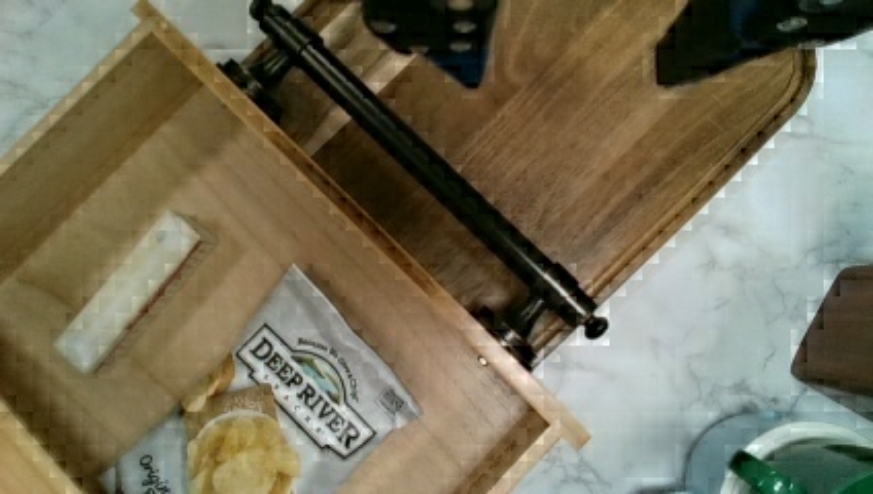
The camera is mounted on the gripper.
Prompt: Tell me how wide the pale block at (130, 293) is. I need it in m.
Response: Around 0.029 m

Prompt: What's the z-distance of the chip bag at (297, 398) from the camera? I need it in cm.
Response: Around 40.0 cm

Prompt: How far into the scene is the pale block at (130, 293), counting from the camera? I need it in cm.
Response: Around 41.6 cm

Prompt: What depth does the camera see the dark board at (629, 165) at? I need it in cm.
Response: Around 45.6 cm

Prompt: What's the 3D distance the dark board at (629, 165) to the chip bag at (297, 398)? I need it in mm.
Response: Around 277 mm

